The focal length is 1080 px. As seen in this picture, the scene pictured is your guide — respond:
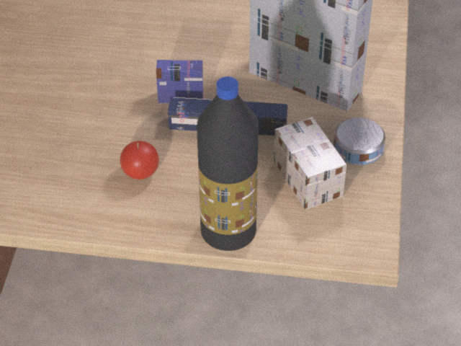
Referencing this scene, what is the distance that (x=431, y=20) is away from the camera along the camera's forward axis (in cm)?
326.9

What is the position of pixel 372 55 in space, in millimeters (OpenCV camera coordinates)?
(260, -215, 1976)

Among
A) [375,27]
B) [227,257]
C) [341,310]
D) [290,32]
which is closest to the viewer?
[227,257]

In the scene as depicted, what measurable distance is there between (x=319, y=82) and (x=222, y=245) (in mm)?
376

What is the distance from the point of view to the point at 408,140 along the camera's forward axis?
2.927 metres

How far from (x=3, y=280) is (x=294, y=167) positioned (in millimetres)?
1134

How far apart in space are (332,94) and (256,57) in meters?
0.154

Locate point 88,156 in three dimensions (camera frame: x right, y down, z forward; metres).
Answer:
(-0.239, -0.027, 1.807)

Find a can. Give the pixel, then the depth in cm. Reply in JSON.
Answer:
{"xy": [359, 140], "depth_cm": 178.1}

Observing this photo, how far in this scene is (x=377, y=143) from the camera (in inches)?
69.97

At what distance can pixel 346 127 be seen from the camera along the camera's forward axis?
1.801 metres

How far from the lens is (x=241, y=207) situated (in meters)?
1.602

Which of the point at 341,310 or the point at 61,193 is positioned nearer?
the point at 61,193

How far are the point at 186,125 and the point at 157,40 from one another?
0.801ft

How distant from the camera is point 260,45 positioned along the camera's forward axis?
1883mm

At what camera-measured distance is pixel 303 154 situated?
1.703 meters

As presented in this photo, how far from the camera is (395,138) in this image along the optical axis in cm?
183.4

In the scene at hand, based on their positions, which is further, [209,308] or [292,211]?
[209,308]
